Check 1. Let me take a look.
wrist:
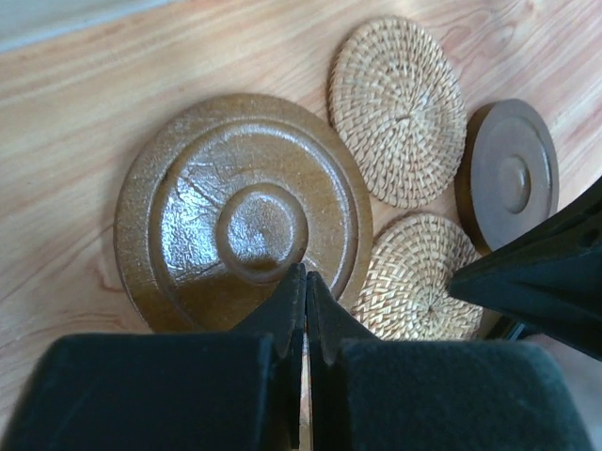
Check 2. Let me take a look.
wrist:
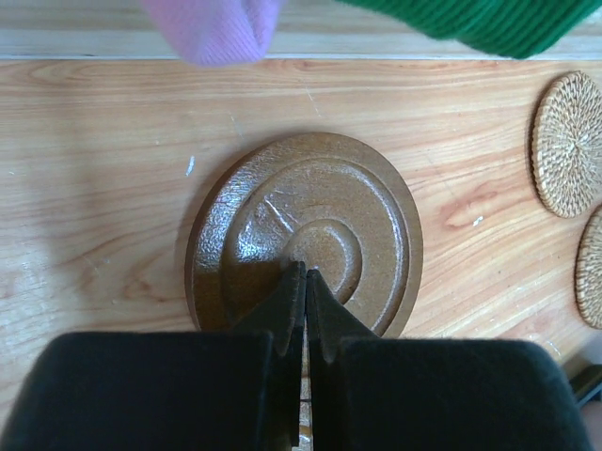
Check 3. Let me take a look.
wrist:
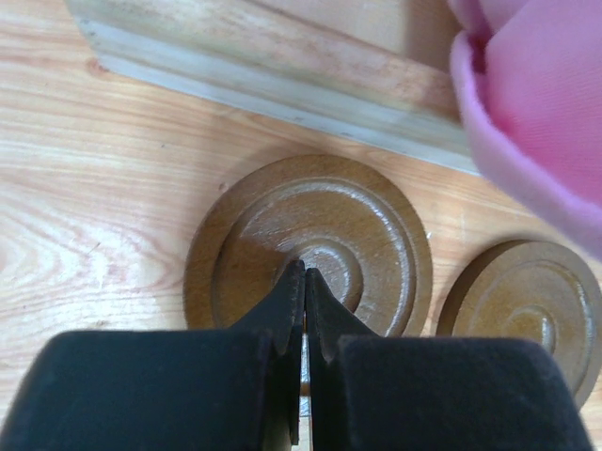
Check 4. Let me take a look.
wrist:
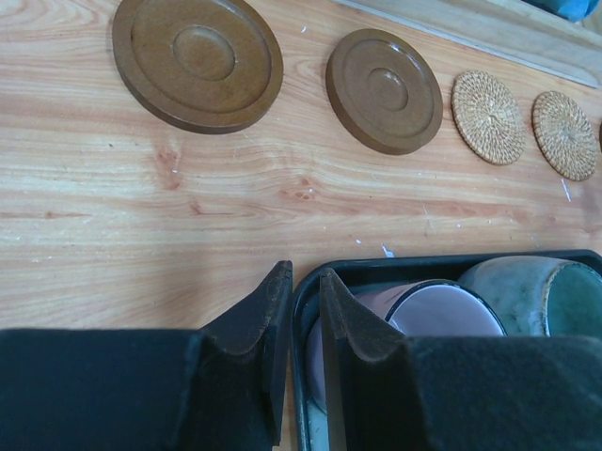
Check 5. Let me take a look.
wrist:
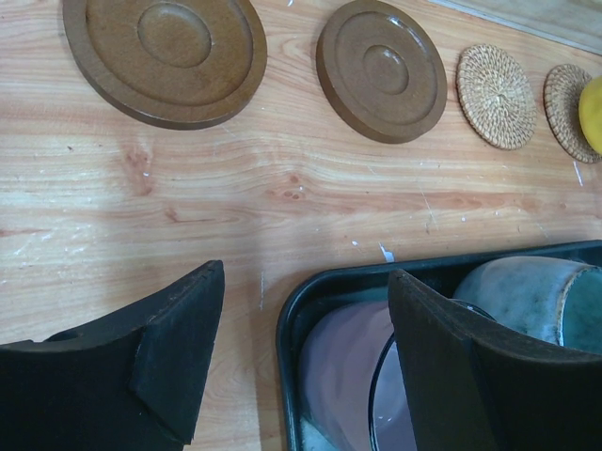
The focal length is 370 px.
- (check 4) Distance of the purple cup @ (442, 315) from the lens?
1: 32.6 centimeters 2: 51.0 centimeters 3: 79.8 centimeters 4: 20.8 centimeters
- 4
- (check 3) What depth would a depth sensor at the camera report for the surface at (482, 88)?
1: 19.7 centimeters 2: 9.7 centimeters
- 2
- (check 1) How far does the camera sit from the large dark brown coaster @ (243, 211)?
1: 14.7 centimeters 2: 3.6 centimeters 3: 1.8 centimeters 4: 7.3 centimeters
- 1
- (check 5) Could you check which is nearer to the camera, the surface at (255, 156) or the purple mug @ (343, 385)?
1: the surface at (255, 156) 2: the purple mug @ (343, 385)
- 2
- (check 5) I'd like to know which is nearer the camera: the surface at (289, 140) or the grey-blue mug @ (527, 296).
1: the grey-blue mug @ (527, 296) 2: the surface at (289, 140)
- 1
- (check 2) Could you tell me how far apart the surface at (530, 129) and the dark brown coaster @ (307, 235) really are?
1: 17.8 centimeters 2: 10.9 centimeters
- 1
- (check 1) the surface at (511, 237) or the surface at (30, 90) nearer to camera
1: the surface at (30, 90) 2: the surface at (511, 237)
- 1
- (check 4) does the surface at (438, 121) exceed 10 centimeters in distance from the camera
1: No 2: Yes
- 2
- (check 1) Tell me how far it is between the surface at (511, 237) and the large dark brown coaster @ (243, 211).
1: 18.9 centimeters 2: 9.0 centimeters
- 1
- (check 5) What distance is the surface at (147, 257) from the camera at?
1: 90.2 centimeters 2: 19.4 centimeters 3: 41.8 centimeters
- 2
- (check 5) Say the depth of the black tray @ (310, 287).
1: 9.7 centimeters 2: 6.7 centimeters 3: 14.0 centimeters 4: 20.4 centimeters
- 4
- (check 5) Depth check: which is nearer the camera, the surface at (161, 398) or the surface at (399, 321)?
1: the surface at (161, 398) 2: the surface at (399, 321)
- 1
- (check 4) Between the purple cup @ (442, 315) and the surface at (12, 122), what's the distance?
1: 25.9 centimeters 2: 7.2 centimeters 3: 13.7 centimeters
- 1
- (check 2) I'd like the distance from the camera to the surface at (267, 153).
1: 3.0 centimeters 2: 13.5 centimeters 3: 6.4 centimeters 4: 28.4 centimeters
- 2
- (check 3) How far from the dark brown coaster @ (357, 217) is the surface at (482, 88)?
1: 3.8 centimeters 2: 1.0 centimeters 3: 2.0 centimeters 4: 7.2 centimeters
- 4
